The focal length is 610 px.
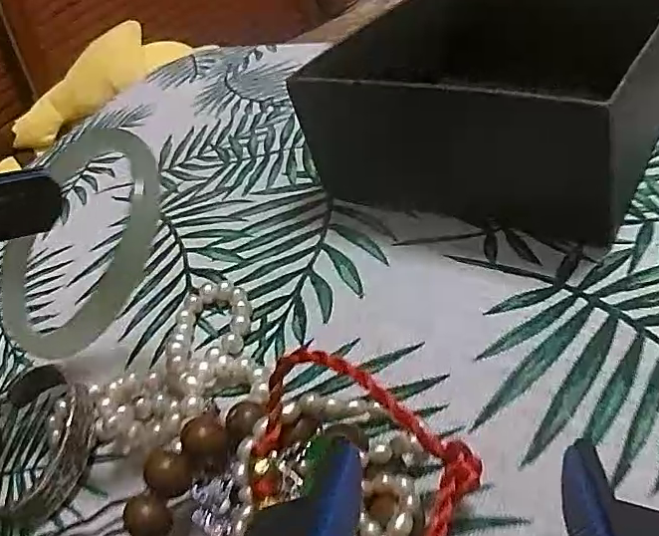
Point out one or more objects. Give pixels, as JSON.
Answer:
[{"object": "metal bangle", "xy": [26, 460]}, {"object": "red cord bracelet", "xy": [424, 509]}]

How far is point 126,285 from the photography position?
156mm

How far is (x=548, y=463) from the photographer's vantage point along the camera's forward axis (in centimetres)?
14.6

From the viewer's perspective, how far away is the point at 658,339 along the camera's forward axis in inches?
6.39

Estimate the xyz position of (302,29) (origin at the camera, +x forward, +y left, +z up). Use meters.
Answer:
(1.389, 0.084, 0.565)

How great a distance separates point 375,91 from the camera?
211 millimetres

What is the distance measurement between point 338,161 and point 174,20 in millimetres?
1015

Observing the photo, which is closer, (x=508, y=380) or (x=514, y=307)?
(x=508, y=380)

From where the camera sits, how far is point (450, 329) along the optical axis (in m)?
0.192

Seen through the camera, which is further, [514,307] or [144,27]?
[144,27]

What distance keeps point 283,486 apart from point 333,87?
0.142 m

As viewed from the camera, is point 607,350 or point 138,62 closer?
point 607,350

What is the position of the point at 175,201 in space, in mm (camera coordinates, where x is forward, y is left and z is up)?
(311, 81, 34)

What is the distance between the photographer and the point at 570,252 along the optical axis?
0.201 meters

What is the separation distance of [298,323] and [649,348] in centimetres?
11.8

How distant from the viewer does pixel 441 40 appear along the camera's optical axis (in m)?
0.309

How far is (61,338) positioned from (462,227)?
14.7cm

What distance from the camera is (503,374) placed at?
172mm
